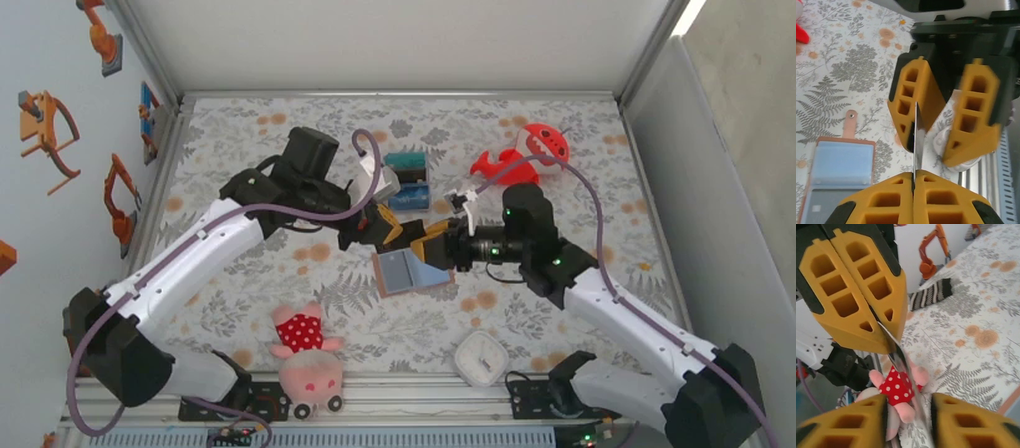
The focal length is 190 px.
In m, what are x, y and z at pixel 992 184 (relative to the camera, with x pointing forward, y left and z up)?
(0.392, -0.182, -0.156)

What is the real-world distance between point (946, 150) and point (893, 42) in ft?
1.551

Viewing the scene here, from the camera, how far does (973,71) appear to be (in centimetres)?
10.7

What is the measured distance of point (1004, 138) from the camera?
1.531 ft

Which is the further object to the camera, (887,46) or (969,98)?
(887,46)

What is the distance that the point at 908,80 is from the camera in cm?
13.5

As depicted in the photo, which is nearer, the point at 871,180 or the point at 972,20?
the point at 972,20

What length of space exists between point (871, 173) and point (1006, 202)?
28.8 centimetres

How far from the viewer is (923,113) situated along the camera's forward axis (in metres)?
0.131

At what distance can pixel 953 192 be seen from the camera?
0.226 feet

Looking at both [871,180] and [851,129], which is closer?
[871,180]

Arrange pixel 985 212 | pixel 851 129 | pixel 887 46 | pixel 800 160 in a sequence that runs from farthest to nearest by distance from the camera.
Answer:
pixel 887 46
pixel 851 129
pixel 800 160
pixel 985 212

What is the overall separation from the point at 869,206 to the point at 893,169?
0.966 feet

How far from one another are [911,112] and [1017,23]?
87 mm

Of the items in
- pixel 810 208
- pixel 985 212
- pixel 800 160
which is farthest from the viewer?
pixel 800 160

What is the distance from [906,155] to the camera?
369mm

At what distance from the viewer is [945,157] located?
111 mm

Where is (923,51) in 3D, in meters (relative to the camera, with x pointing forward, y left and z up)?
(0.131, -0.011, 0.043)

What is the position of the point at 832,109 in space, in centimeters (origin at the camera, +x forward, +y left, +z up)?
(37.2, 15.1, 0.4)

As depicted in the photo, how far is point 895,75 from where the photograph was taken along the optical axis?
0.136m

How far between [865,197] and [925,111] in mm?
79

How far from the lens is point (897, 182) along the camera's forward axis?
0.081 metres

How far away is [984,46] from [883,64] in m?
0.386
